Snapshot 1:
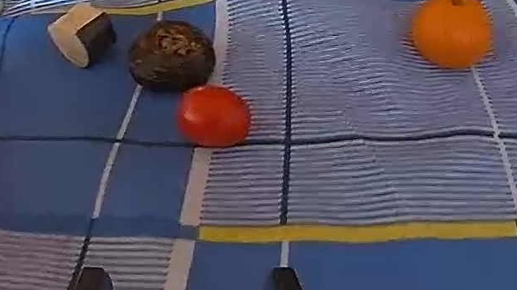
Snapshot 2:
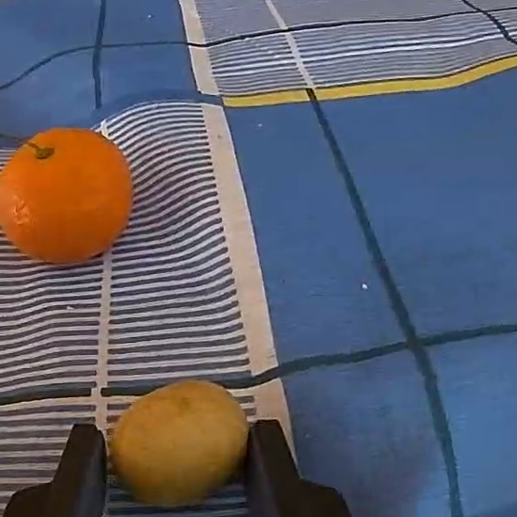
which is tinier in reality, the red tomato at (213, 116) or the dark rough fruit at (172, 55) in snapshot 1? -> the red tomato
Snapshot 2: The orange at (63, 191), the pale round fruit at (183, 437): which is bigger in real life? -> the orange
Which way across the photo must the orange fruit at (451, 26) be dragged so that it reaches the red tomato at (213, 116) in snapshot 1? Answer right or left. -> left
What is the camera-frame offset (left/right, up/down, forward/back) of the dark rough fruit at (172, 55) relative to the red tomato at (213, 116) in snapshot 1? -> 1.8 cm left, 3.1 cm up, 3.1 cm forward
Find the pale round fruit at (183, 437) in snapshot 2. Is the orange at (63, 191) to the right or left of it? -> left
